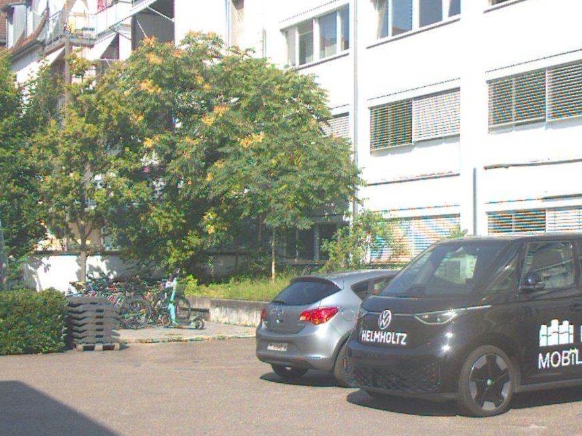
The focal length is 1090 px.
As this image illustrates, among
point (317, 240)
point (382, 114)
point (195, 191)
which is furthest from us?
point (317, 240)

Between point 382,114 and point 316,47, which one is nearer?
point 382,114

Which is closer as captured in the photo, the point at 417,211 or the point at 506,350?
the point at 506,350

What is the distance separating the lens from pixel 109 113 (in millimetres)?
28445

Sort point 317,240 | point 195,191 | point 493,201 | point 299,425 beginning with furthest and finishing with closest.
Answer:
point 317,240
point 195,191
point 493,201
point 299,425

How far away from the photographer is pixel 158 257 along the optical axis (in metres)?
30.8

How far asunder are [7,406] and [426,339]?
15.3 ft

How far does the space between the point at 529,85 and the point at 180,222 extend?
10058 millimetres

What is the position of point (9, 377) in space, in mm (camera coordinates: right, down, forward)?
(-4023, 2177, 15616)

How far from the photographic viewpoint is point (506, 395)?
1150cm

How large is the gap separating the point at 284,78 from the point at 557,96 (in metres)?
7.71

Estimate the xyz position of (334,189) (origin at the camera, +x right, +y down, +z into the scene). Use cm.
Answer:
(113, -72, 2814)

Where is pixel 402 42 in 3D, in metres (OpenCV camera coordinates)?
(3.06, -4.59, 30.06)

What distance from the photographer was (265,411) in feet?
38.5

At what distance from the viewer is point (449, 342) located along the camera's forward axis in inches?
444

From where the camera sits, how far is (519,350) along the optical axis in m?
11.7

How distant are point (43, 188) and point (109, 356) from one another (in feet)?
30.9

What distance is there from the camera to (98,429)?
10472 mm

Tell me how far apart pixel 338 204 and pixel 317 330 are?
19.1 metres

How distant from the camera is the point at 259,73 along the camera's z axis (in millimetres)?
32683

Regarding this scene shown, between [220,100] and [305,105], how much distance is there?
4.13 m

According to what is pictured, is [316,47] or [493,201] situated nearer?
[493,201]

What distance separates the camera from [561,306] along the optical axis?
12048mm
